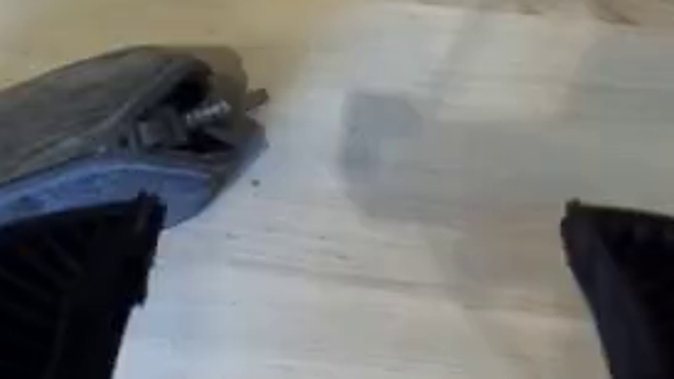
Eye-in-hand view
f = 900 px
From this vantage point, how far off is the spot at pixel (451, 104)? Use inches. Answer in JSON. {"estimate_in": 16.4}
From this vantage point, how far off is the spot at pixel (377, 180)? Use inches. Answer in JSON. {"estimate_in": 16.9}
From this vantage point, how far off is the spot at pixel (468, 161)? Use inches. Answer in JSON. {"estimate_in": 16.5}
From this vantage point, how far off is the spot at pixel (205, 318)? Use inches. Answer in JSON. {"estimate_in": 18.0}
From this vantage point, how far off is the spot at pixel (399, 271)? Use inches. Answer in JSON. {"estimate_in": 17.1}
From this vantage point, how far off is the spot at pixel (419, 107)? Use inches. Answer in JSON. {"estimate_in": 16.5}
